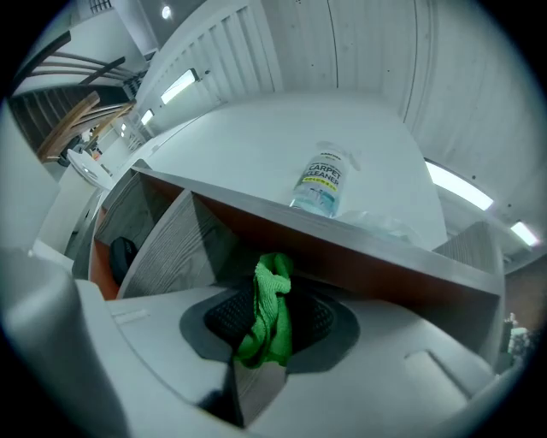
The estimated distance from the bunched green cloth at [272, 294] to point [255, 143] is 42.1 cm.
The camera sees the bunched green cloth at [272, 294] at a depth of 7.8 cm.
Point [177, 259] has a depth from the camera of 10.1 cm.
In this image, the depth of point [157, 206] is roughly 29.9 cm.
From the lens, point [187, 170] is about 40.5 cm away.
Seen from the camera, point [275, 127] lies at a depth of 42.4 cm.
